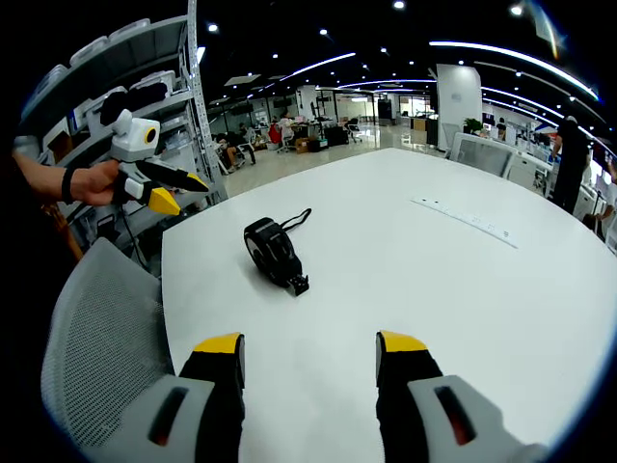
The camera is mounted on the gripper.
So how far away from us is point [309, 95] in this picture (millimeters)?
Maybe 5125 millimeters.
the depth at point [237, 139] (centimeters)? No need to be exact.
That's 401 centimeters.
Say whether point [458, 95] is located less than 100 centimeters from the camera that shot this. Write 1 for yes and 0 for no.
0
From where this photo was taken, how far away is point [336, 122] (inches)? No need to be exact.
183 inches.
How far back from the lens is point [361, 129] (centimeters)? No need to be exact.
It's 501 centimeters away.
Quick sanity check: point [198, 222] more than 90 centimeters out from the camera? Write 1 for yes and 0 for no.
0
